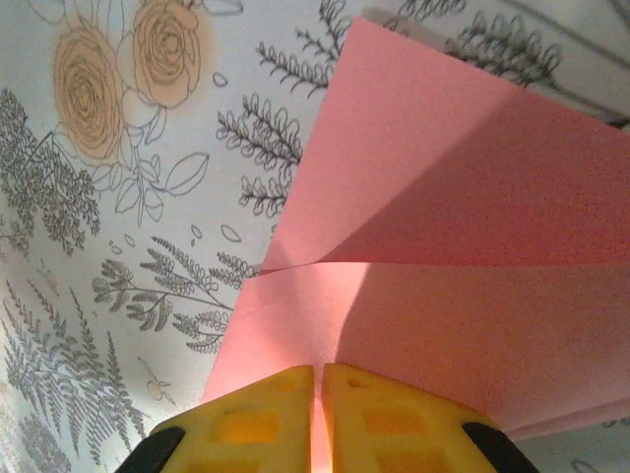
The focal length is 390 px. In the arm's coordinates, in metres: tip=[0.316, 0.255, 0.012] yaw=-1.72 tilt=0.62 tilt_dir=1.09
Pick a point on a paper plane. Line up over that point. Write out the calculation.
Paper plane: at (443, 296)
Going straight down, the gripper lands at: (323, 382)
Offset right in the image ≈ 0.027 m
Offset up in the image ≈ 0.028 m
Image right, in the arm's axes = (cos(yaw), sin(yaw)) = (cos(-1.72), sin(-1.72)) = (-0.149, -0.989)
Image up, in the arm's axes = (-sin(yaw), cos(yaw)) = (0.989, -0.149)
Move = offset right × image right + offset up × image up = 0.027 × (-0.149, -0.989) + 0.028 × (0.989, -0.149) = (0.024, -0.031) m
New position = tip + move = (0.316, 0.255) + (0.024, -0.031) = (0.340, 0.224) m
Length of the move = √(0.024² + (-0.031)²) = 0.039 m
Lined up before moving (within 0.02 m)? 0.039 ≥ 0.02, so no
